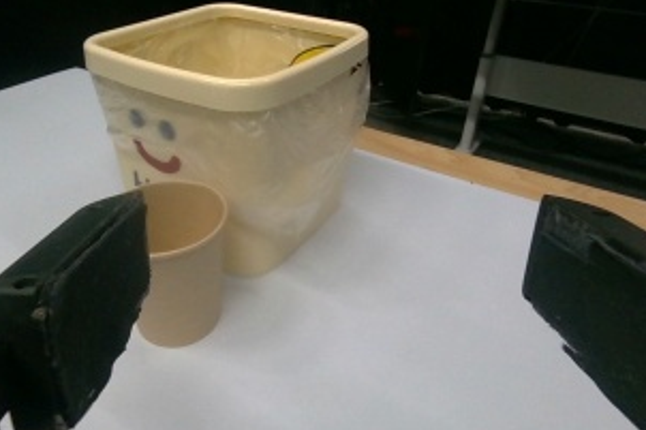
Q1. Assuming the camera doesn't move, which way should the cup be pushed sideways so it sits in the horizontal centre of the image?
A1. Right.

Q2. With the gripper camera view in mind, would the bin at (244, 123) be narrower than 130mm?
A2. No.

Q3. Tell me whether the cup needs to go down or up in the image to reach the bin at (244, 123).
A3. Up.

